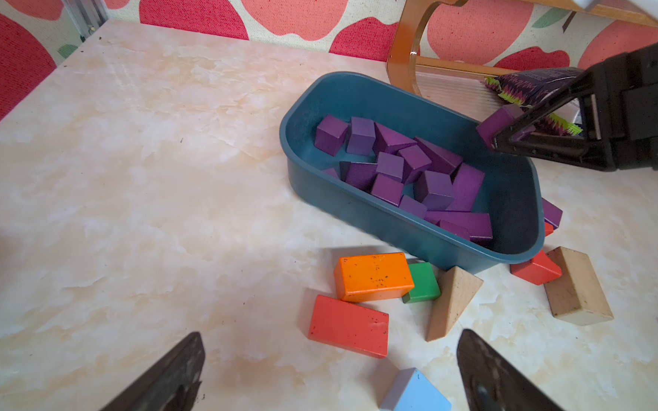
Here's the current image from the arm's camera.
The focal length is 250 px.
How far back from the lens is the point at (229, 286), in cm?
20.9 centimetres
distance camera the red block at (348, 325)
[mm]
193 millimetres
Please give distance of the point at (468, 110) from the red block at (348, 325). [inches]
15.1 inches
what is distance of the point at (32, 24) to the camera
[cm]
33.2 centimetres
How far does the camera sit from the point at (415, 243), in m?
0.226 metres
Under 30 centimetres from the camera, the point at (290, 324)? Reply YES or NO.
YES
